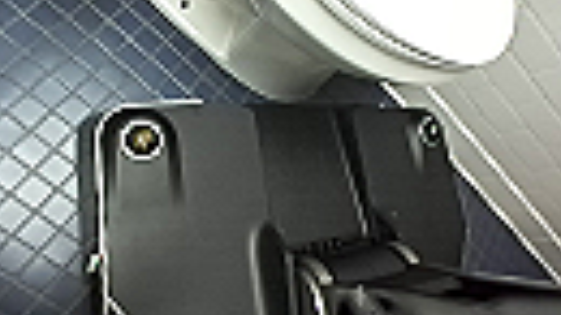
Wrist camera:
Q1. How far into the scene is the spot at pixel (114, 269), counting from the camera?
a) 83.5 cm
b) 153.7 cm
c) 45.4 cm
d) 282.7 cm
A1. c

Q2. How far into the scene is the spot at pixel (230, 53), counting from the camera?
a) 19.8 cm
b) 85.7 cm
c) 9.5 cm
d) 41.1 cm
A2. b

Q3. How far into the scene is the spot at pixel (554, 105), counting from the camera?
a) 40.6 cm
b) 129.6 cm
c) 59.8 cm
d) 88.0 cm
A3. d

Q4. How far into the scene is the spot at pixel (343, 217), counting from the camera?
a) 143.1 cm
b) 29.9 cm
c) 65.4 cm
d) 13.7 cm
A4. c

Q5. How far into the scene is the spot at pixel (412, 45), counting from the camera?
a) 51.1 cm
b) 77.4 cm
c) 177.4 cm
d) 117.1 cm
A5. a

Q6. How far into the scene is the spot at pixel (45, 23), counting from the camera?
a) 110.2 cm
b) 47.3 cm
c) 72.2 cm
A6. c

